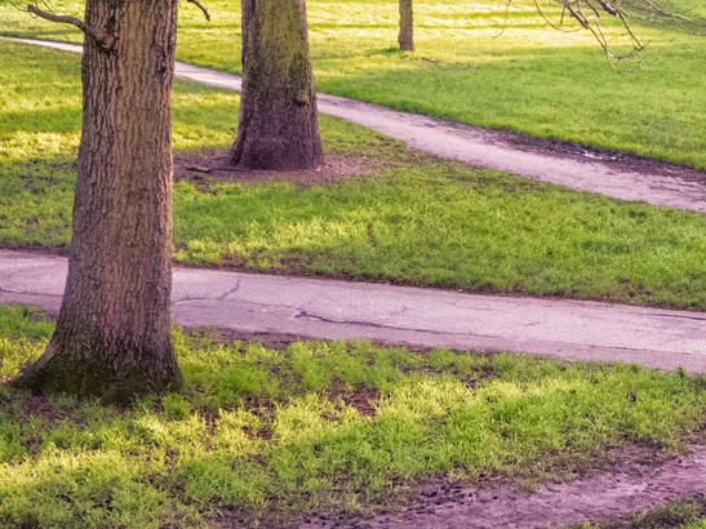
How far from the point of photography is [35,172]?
13222 millimetres

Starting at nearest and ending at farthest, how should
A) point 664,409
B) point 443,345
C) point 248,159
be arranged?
point 664,409 < point 443,345 < point 248,159

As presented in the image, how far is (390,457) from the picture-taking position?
6.42 metres

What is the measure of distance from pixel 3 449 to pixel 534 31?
1140 inches

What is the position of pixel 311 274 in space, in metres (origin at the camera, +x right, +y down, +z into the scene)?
(-0.36, 0.08, 10.09)

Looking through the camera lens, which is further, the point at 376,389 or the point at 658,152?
the point at 658,152

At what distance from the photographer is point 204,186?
511 inches

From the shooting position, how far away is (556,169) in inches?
587

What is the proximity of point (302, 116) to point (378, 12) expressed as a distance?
22.5 metres

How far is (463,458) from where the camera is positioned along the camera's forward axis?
21.0ft

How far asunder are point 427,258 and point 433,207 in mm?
1835

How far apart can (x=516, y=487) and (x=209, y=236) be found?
5.55 meters

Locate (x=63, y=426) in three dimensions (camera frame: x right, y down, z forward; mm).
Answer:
(-1668, 938, 6733)

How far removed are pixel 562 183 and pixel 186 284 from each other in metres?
5.96

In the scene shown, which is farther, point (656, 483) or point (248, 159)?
point (248, 159)

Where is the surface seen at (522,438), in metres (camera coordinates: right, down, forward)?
(1.02, 1.04, 6.70)

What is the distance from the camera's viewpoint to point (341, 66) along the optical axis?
24.4m

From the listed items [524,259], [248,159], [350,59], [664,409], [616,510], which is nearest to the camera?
[616,510]

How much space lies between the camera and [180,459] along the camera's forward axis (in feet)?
20.9

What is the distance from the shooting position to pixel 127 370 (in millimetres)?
7223

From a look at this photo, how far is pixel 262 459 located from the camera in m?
6.46

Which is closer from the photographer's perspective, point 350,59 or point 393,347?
point 393,347

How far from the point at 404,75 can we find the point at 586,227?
40.0 ft
